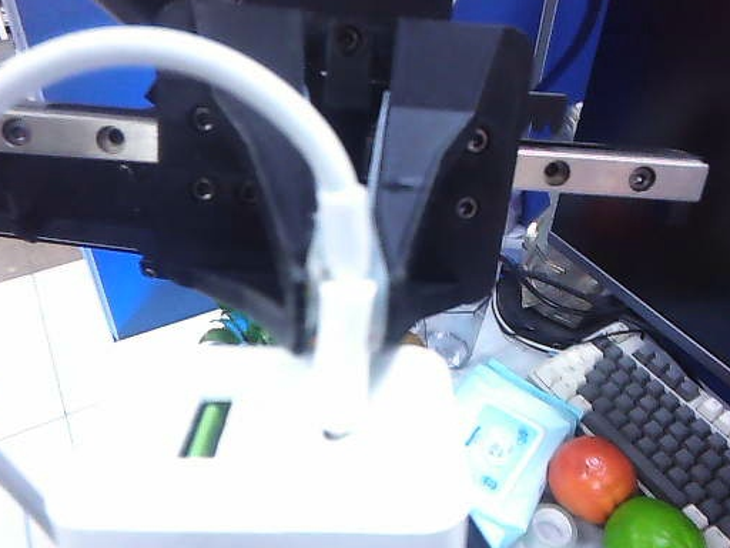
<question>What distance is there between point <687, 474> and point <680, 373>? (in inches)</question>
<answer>Approximately 4.6in.</answer>
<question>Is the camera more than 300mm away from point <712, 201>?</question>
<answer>yep</answer>
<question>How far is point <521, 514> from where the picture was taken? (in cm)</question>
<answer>It's roughly 59.9cm from the lens.</answer>
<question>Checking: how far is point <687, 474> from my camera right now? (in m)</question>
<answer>The depth is 0.635m.</answer>
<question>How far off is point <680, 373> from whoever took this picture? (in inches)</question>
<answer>Maybe 28.0in.</answer>
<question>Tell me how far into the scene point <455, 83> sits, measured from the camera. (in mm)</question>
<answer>Around 132mm.</answer>
